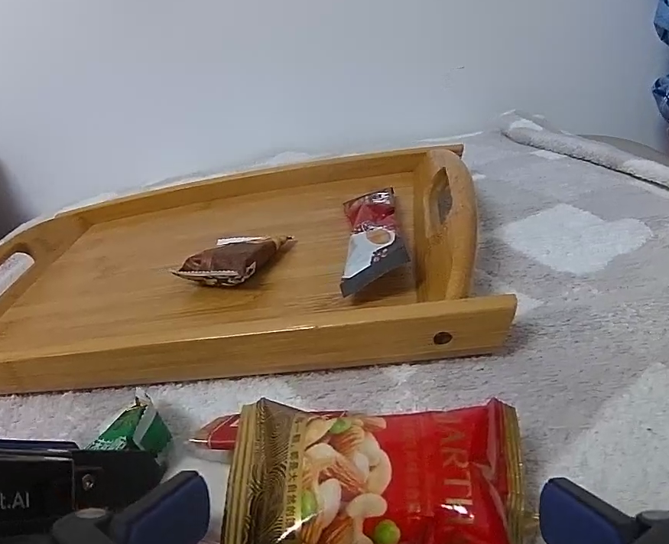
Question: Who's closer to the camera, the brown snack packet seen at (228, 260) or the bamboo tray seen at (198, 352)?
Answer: bamboo tray

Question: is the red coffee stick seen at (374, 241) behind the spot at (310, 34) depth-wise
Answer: no

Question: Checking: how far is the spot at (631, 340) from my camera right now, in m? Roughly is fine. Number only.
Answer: 0.23

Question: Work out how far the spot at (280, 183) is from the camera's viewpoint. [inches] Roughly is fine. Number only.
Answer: 19

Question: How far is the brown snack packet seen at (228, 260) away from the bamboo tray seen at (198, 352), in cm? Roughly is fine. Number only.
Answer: 8

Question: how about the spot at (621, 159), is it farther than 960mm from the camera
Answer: no

